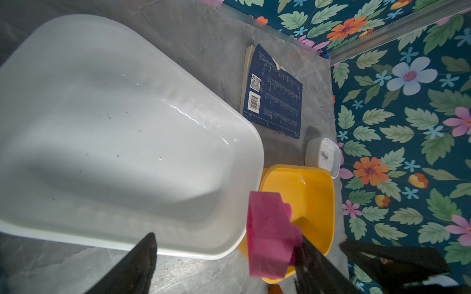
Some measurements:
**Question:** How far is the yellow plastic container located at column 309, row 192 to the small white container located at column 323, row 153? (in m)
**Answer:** Measured point to point, the yellow plastic container located at column 309, row 192 and the small white container located at column 323, row 153 are 0.098 m apart.

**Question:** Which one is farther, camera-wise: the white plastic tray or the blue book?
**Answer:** In this photo, of the white plastic tray and the blue book, the more distant one is the blue book.

